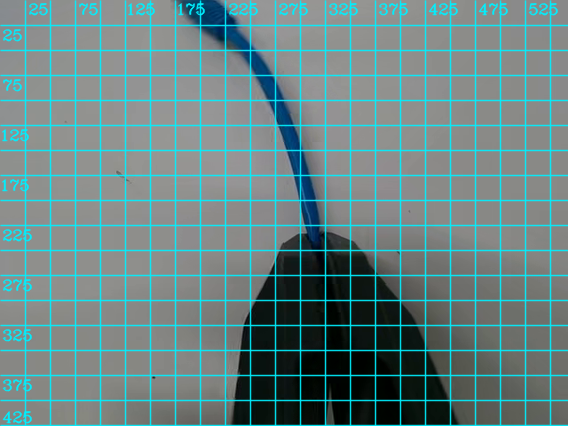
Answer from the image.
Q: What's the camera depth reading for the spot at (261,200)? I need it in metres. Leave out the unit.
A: 0.10
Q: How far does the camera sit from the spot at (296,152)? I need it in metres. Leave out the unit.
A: 0.10
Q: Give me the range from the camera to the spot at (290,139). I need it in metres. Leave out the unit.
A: 0.10
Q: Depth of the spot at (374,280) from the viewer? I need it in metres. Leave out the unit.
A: 0.07
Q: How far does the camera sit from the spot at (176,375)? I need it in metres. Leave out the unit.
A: 0.09
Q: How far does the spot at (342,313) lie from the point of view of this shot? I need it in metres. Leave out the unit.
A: 0.07
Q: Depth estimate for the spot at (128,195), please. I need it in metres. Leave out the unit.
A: 0.11
